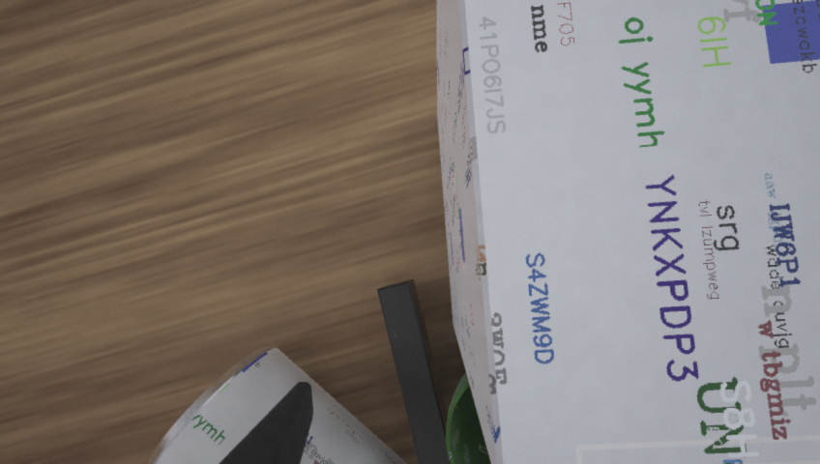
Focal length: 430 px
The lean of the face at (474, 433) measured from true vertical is 11°.
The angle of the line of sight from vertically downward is 6°.
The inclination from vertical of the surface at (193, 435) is 81°.
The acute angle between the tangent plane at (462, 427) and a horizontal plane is 80°.
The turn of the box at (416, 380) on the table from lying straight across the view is 76°.
